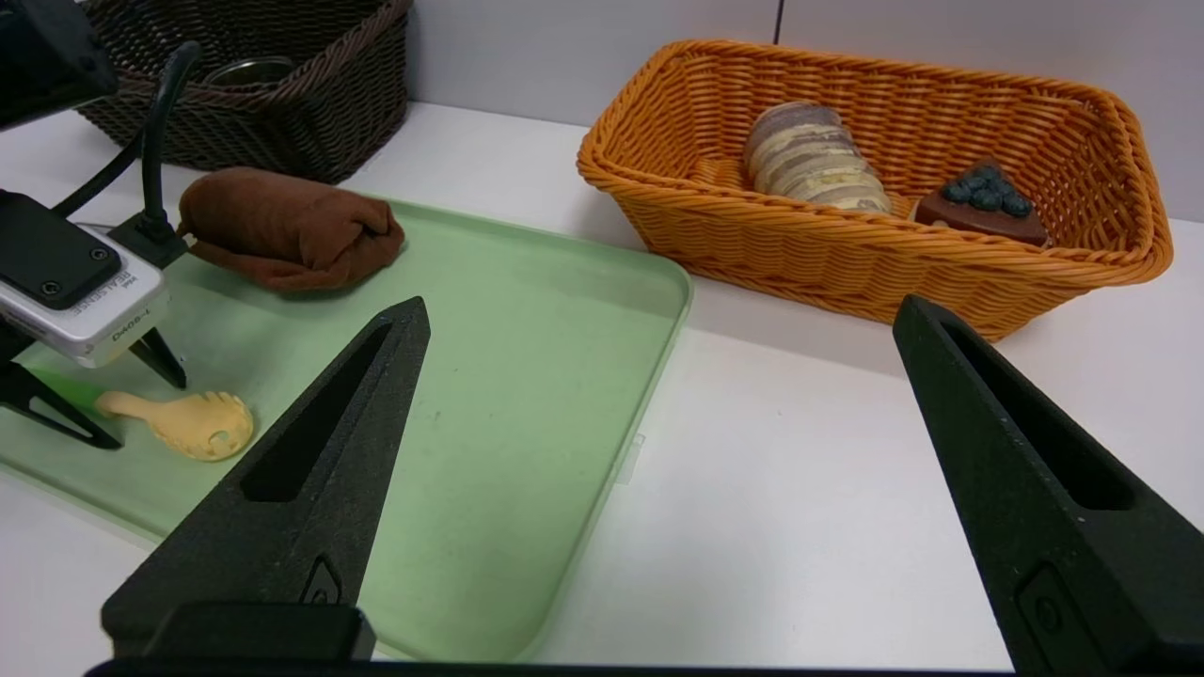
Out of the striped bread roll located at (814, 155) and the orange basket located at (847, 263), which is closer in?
the orange basket
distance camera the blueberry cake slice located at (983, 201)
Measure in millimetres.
~343 millimetres
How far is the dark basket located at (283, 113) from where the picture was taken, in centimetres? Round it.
~42 centimetres
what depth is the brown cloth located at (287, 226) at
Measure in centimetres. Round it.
~37 centimetres
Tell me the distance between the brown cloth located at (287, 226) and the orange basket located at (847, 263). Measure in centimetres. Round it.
~33 centimetres
